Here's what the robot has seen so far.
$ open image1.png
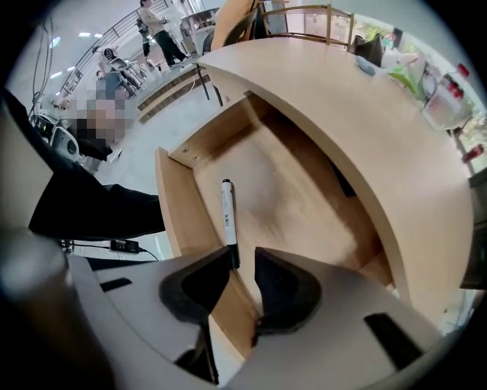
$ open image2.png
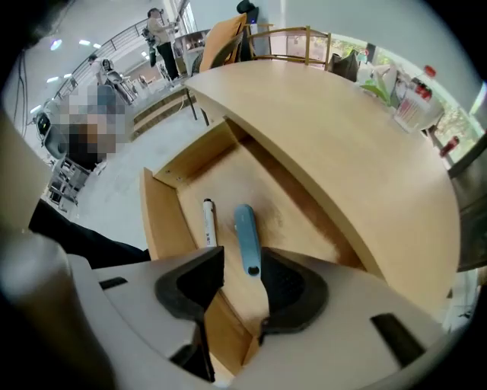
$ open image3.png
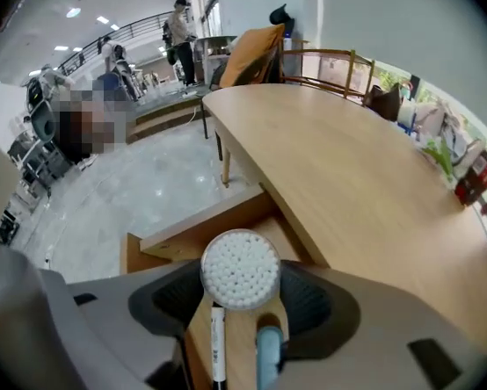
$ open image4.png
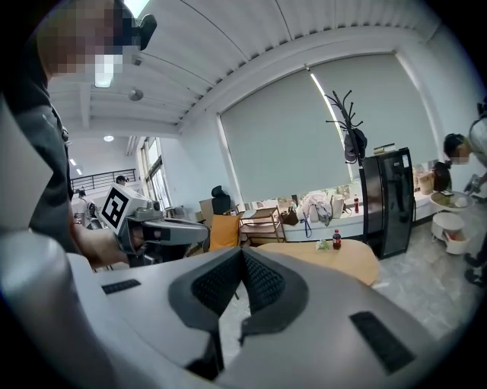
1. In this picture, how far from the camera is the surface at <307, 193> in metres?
Approximately 1.564 meters.
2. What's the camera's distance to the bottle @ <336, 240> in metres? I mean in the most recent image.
0.666 meters.
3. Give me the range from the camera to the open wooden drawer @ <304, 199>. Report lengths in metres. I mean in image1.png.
Depth: 0.164 meters.
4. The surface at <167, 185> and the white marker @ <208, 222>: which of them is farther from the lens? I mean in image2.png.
The surface at <167, 185> is the farther one.
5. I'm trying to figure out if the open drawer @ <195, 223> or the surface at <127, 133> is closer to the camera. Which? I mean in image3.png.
The open drawer @ <195, 223> is closest.
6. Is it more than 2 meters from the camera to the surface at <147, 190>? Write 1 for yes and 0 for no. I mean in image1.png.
0
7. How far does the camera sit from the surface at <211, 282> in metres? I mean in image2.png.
I'd estimate 0.073 meters.
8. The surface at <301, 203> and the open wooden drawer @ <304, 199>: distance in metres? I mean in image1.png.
Somewhere around 0.008 meters.
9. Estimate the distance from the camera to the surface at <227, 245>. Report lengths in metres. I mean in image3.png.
It's 0.097 meters away.
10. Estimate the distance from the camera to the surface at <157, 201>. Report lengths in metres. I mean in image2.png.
Approximately 0.173 meters.
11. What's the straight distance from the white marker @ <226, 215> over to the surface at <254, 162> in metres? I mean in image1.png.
I'd say 0.104 meters.
